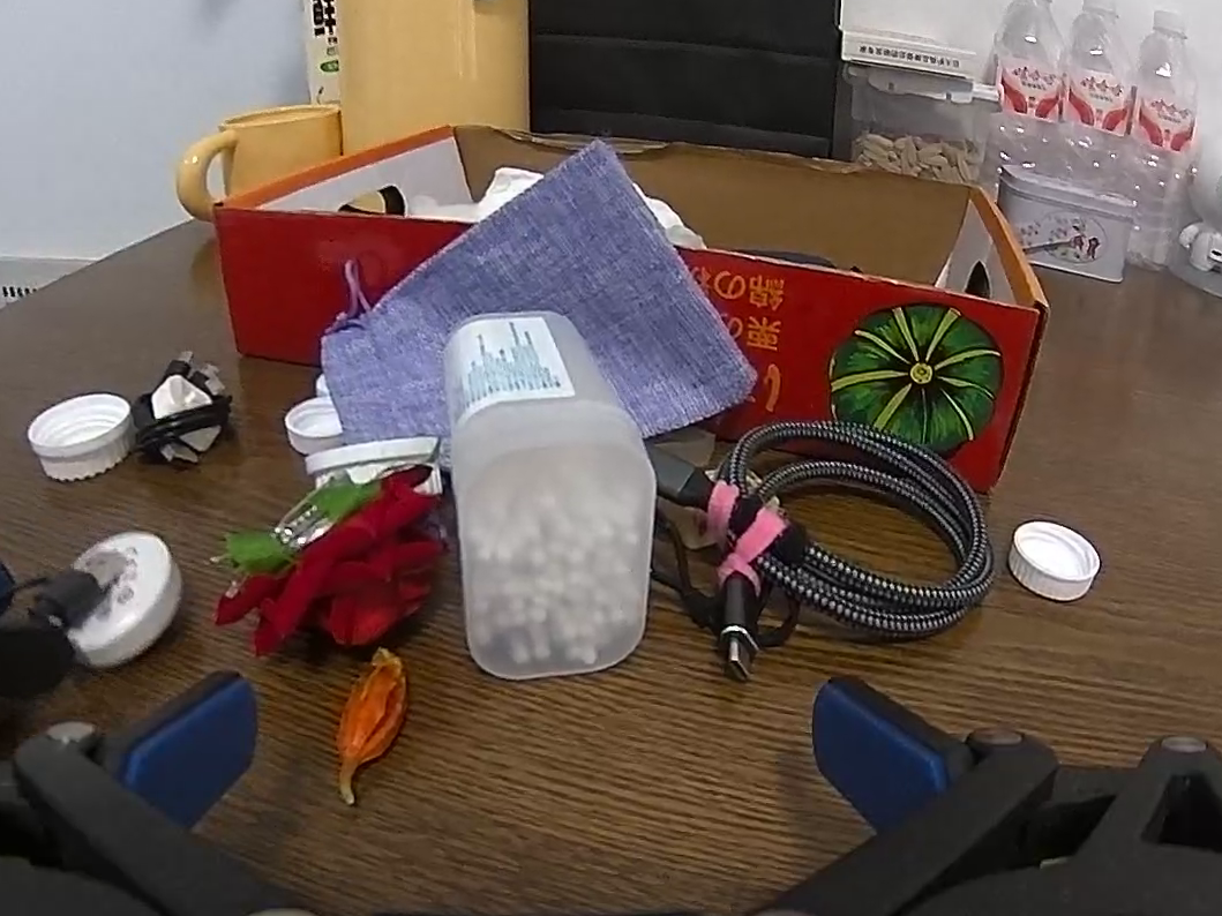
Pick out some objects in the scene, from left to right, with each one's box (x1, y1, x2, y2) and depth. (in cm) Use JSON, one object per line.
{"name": "white plastic bottle cap", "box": [27, 393, 132, 481], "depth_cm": 28.0}
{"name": "white plastic bottle cap", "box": [68, 532, 181, 668], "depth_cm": 19.9}
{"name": "yellow mug", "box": [175, 105, 343, 220], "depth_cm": 56.7}
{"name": "red cardboard box", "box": [215, 127, 1048, 489], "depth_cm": 25.2}
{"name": "red fabric rose", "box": [216, 468, 443, 656], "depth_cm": 19.1}
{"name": "white plastic bottle cap", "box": [285, 397, 343, 456], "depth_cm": 29.9}
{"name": "blue cloth", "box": [322, 143, 756, 443], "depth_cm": 27.7}
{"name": "dried orange flower bud", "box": [337, 648, 406, 804], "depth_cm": 18.4}
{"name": "clear plastic cotton swab container", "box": [445, 313, 655, 678], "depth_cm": 18.2}
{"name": "coiled black braided cable", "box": [720, 421, 995, 641], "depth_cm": 27.0}
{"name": "white plastic bottle cap", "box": [1009, 520, 1101, 602], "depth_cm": 22.7}
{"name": "clear plastic water bottle", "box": [1129, 10, 1198, 266], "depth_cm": 51.4}

